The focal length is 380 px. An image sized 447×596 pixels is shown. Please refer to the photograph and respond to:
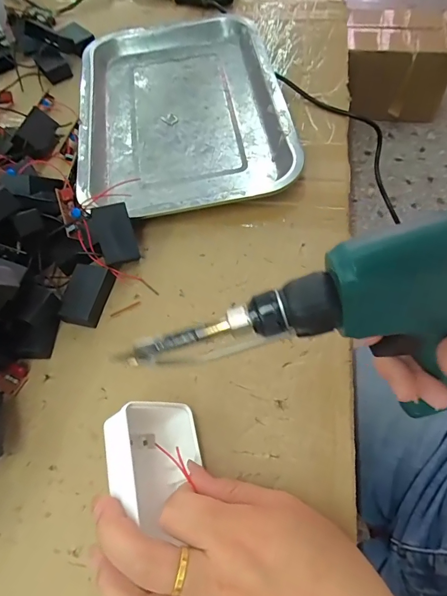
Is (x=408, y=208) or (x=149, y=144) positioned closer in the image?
(x=149, y=144)

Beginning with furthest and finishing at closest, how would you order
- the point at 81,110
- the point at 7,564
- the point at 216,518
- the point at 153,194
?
the point at 81,110 → the point at 153,194 → the point at 7,564 → the point at 216,518

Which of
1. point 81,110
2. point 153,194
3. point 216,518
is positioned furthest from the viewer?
point 81,110

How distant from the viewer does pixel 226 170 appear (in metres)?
0.376

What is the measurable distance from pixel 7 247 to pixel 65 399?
0.403 ft

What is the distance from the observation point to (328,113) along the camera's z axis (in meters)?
0.406

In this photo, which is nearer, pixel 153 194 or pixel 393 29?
pixel 153 194

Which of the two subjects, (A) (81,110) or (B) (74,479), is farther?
(A) (81,110)

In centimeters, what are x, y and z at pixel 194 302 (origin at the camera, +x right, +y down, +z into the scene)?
(-2.3, 0.4, 31.0)

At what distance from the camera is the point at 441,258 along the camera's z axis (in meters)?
0.142

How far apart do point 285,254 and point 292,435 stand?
148mm

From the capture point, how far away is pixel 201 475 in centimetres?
21.9

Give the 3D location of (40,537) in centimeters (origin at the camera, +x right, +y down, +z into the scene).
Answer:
(-11.5, 15.1, 23.6)

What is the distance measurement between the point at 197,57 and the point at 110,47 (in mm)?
111

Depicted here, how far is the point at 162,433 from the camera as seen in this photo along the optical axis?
25.1 centimetres

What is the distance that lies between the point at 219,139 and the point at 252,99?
0.234 feet

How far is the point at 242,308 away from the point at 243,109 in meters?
0.337

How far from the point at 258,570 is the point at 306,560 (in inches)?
0.91

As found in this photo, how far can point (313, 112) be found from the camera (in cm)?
41.0

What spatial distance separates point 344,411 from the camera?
0.258 m

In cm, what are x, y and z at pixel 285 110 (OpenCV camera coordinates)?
(6.1, -18.6, 38.2)

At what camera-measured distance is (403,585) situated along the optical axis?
0.313 m

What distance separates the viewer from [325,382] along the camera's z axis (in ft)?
0.867
